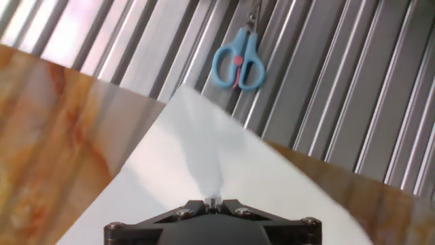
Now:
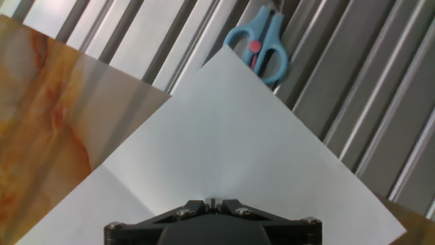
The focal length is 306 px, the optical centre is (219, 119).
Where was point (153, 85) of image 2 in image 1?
[158, 100]
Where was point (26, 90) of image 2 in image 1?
[47, 115]
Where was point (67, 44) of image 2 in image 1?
[81, 71]
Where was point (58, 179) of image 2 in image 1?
[83, 189]
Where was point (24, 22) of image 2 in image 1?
[42, 56]
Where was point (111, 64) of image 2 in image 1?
[121, 86]
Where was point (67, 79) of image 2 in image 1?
[84, 102]
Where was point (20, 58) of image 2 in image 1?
[40, 88]
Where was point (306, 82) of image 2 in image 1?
[281, 86]
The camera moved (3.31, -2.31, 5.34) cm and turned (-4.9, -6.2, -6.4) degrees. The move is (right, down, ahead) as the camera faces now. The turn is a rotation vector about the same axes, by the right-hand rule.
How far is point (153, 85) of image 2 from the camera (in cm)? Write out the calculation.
Same point in image 1: (158, 100)
Lens distortion: small
Without the rotation = (158, 100) rotated by (4.9, 6.2, 6.4) degrees = (195, 69)
Disparity in x = 195 - 153 = 42 px
Pixels from centre = 195 - 219 = -24 px
Depth = (focal length * move right - pixels from centre * move ahead) / disparity = (306 * 3.31 - (-24) * 5.34) / 42 = (1012.86 - (-128.16)) / 42 = 1141.02 / 42 = 27.2 cm
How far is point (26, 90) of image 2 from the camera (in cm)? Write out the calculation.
Same point in image 1: (47, 115)
Lens distortion: small
Without the rotation = (47, 115) rotated by (4.9, 6.2, 6.4) degrees = (90, 73)
Disparity in x = 90 - 26 = 64 px
Pixels from centre = 90 - 219 = -129 px
Depth = (focal length * move right - pixels from centre * move ahead) / disparity = (306 * 3.31 - (-129) * 5.34) / 64 = (1012.86 - (-688.86)) / 64 = 1701.72 / 64 = 26.6 cm
